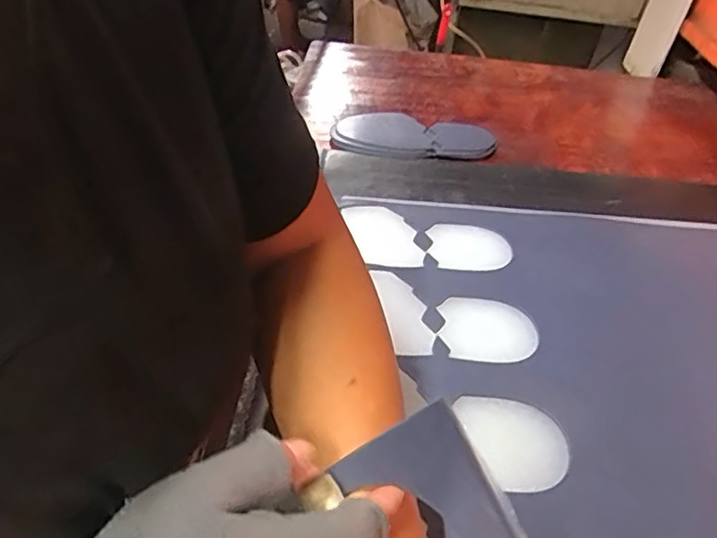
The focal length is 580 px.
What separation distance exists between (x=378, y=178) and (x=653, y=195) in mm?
342

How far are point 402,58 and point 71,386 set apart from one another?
0.940m

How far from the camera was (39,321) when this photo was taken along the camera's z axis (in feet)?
0.627

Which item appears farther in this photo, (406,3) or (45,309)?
(406,3)

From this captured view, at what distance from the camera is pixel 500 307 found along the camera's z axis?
50.3cm

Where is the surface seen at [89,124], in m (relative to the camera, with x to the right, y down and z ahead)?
(-0.092, -0.050, 0.198)

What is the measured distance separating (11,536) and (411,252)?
0.438 metres

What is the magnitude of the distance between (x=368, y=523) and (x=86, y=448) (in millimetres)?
112

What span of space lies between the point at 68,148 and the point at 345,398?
17.8cm

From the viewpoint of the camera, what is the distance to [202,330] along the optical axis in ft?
0.869

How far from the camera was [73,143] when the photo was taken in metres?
0.196

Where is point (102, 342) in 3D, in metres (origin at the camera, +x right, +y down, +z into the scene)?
(-0.093, 0.026, 0.209)

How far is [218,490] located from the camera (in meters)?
0.218

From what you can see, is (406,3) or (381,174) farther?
(406,3)

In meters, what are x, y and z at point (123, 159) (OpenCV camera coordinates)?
(-0.084, -0.040, 0.208)

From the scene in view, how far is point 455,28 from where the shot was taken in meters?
2.098

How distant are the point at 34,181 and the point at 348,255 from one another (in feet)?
0.626

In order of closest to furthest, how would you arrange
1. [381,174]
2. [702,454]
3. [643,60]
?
[702,454] → [381,174] → [643,60]

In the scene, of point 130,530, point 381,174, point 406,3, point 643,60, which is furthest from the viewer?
point 406,3

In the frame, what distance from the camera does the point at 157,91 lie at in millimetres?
219

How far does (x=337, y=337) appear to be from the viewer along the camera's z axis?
1.032ft

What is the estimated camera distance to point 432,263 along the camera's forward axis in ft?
1.802

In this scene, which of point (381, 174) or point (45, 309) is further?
point (381, 174)
